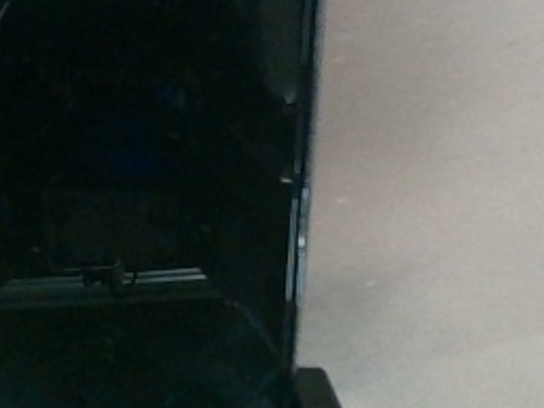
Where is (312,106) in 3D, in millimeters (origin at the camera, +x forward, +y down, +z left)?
(116, -14, -5)

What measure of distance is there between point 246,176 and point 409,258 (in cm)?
6.1

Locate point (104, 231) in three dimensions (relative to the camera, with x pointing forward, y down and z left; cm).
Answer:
(11.9, 0.4, 2.4)

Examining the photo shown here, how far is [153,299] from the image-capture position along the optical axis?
0.411ft

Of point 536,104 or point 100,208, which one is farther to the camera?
point 536,104

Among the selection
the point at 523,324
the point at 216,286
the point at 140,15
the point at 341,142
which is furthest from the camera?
the point at 523,324

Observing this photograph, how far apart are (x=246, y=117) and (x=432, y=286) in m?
0.07

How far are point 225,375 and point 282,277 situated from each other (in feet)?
0.06

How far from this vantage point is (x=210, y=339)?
0.13 m

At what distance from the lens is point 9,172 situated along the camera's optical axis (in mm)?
112

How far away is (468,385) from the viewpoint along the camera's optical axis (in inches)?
7.47

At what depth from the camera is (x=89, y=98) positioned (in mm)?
108

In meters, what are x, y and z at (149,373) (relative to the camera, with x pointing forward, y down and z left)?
(0.132, 0.026, 0.020)

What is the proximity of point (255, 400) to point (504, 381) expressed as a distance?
0.07 metres

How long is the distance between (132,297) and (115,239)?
0.01m

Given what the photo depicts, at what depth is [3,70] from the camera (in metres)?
0.10

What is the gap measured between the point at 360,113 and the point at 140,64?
54 millimetres

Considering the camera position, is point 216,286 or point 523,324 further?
point 523,324

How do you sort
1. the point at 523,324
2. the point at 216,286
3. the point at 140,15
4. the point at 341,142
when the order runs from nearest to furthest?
the point at 140,15
the point at 216,286
the point at 341,142
the point at 523,324

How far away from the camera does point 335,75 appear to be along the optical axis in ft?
0.48

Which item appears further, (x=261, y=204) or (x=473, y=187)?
(x=473, y=187)

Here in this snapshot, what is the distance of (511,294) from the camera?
0.18 metres

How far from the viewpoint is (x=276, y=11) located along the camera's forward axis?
0.351 feet
